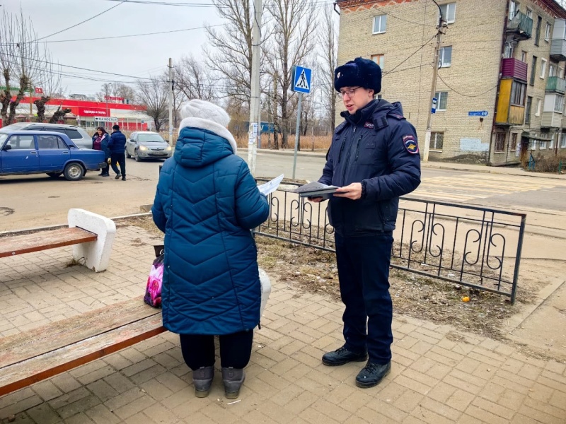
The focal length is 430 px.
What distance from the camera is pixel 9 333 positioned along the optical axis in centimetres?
345

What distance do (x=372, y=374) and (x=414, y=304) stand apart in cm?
158

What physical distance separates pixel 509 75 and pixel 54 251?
27.8 m

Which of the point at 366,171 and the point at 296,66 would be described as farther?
the point at 296,66

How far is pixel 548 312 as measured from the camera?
13.6ft

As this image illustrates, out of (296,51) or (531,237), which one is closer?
(531,237)

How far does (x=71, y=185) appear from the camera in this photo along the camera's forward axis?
12.6 m

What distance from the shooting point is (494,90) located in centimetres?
2658

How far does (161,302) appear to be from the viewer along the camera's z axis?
2723 mm

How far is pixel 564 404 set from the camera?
271 centimetres

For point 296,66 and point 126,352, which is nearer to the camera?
point 126,352

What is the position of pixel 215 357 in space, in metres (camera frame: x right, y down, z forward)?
(-0.48, 1.03, 3.07)

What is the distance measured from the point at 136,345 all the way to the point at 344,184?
78.6 inches

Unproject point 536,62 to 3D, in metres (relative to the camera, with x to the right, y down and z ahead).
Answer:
(18.18, -10.73, 31.16)

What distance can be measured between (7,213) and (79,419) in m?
7.68

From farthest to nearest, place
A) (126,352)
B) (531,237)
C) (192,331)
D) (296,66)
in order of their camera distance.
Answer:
(296,66)
(531,237)
(126,352)
(192,331)

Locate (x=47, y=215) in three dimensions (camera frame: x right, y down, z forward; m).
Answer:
(-4.61, 0.06, 8.49)

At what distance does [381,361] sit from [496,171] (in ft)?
75.9

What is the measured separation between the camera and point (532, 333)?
3682mm

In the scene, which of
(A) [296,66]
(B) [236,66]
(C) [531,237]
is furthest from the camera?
(B) [236,66]

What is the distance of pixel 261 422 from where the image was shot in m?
2.45

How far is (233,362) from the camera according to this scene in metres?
2.66

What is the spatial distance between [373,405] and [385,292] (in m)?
0.68
